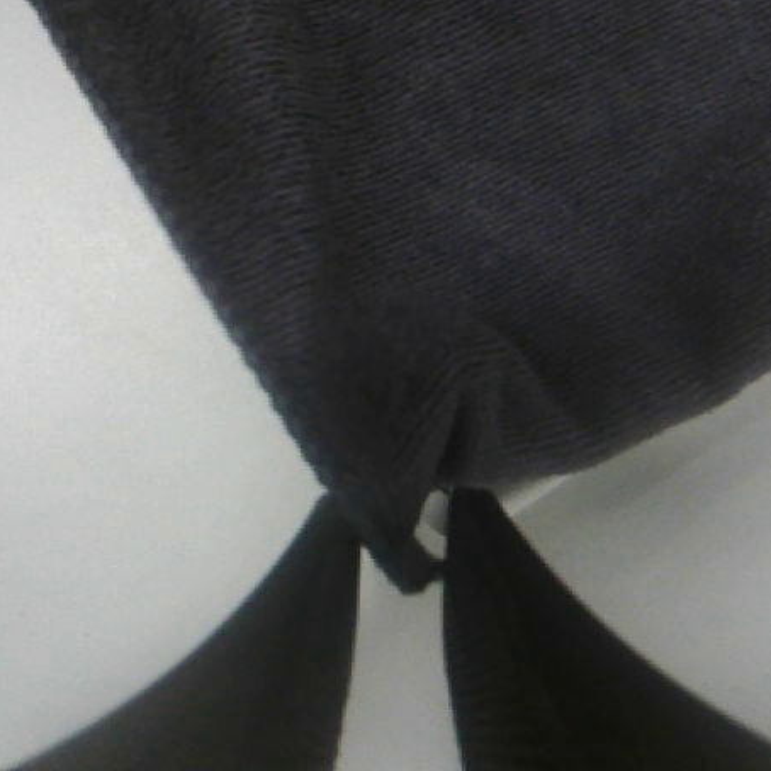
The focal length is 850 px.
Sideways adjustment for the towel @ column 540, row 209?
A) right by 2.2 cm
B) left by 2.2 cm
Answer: A) right by 2.2 cm
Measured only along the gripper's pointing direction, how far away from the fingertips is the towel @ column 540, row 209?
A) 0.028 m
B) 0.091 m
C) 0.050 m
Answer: A) 0.028 m
